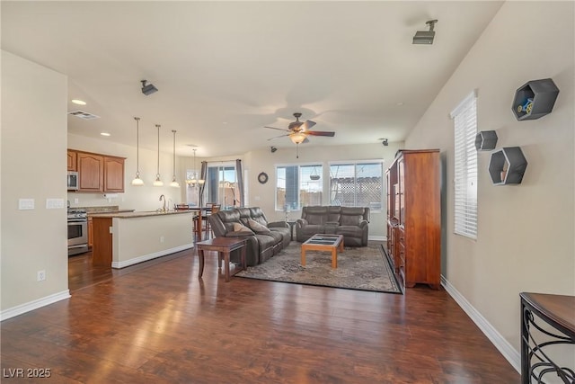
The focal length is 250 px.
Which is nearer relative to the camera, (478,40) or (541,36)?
(541,36)

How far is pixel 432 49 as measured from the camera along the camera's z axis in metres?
2.65

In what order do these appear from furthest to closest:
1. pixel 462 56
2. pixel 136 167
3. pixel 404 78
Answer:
1. pixel 136 167
2. pixel 404 78
3. pixel 462 56

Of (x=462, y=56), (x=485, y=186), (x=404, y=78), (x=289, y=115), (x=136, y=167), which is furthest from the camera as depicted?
(x=136, y=167)

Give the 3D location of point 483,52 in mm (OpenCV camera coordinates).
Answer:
(1861, -1320, 2398)

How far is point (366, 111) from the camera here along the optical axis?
4.60 m

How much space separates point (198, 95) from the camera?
384 centimetres

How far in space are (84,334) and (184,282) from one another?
1.45 meters

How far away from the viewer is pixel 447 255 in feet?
11.2

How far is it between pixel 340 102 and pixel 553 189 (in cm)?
305

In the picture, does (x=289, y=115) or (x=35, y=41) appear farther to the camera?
(x=289, y=115)

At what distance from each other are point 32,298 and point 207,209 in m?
5.91

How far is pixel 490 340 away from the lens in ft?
7.23

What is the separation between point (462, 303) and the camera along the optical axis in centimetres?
285

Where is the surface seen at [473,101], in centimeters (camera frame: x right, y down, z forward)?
(193, -94, 262)

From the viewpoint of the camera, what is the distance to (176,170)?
9.47 metres

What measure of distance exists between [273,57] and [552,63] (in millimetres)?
2283

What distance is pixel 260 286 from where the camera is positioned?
3568 mm

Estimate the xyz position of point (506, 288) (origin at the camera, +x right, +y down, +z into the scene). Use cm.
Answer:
(177, 78, 204)

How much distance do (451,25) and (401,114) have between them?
8.37ft

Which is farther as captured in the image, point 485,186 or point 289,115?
point 289,115

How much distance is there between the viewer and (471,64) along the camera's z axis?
2.66 metres

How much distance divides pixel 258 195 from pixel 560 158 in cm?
752
